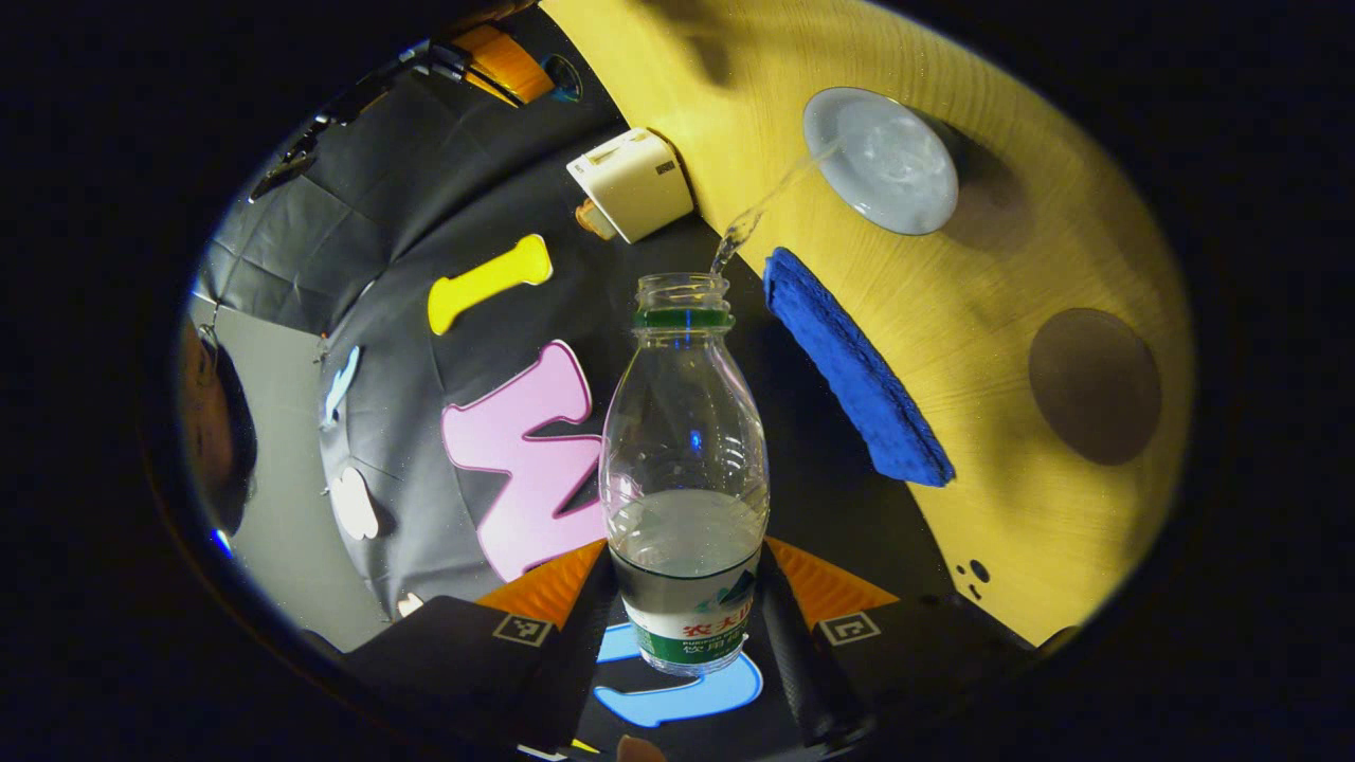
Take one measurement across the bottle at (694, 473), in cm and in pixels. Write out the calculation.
Real span ≈ 5.4 cm
Opposite edges: (599, 480), (766, 468)
Apparent span = √((766 - 599)² + (480 - 468)²) = 167 px
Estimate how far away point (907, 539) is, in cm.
37.4
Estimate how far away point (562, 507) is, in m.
0.423
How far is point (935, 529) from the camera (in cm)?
36.4
